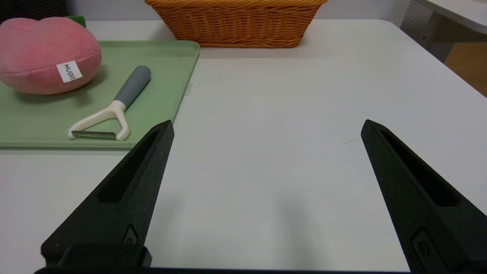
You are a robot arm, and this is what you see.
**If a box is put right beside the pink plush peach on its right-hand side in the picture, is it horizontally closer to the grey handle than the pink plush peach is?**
yes

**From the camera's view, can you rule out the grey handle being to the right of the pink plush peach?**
no

